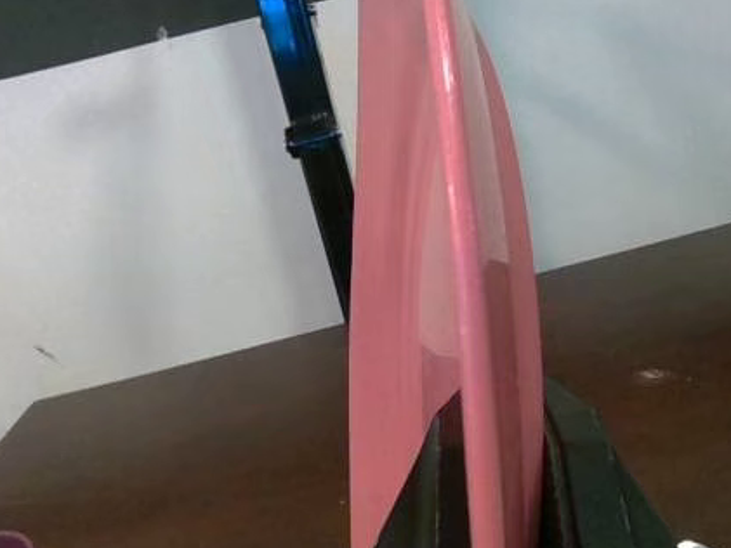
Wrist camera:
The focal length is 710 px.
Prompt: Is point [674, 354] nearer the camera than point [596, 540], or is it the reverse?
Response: Point [596, 540].

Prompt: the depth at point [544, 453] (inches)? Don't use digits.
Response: Three inches.

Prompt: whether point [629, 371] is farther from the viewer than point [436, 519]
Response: Yes.

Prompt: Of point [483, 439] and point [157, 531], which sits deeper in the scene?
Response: Point [157, 531].

